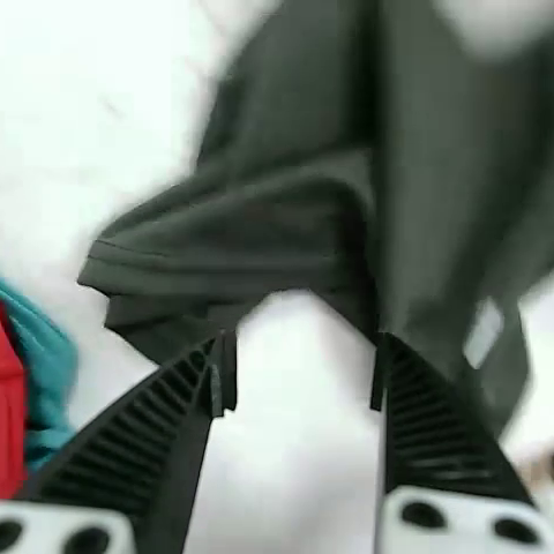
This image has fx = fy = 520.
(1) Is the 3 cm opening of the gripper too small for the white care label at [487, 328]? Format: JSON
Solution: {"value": false}
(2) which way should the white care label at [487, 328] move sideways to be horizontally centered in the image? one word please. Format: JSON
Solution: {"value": "left"}
